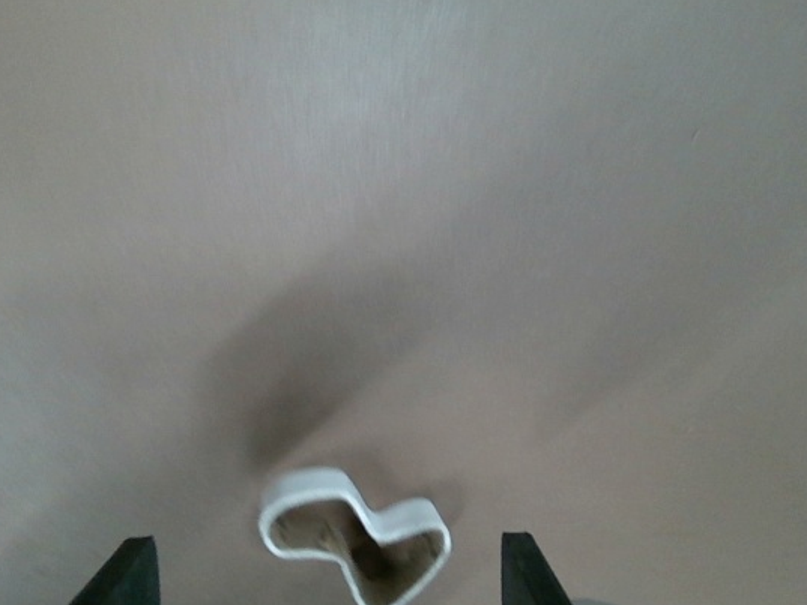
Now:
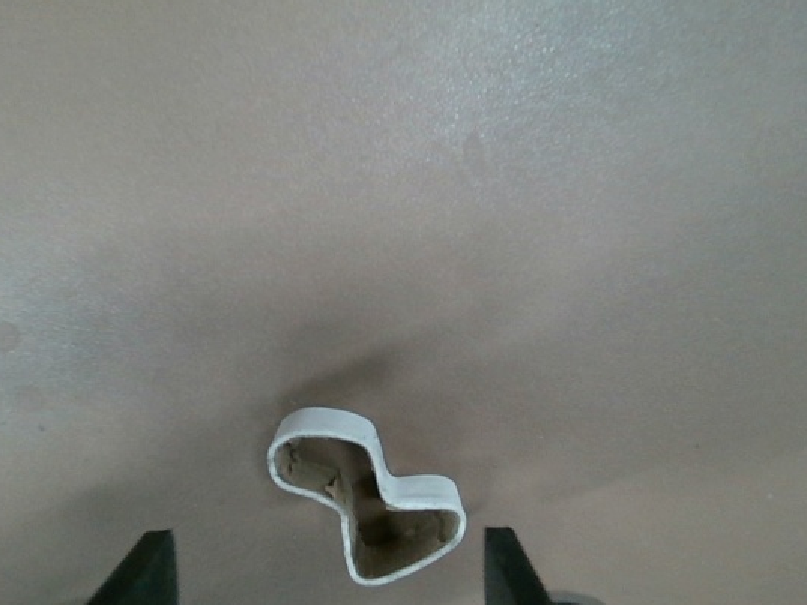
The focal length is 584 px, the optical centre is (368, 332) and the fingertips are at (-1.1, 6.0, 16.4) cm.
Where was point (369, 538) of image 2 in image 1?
[370, 572]
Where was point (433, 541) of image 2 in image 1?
[427, 558]
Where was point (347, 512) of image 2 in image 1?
[345, 558]
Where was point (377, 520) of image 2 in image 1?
[372, 552]
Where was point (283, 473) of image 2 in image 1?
[278, 543]
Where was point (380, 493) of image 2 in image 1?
[368, 531]
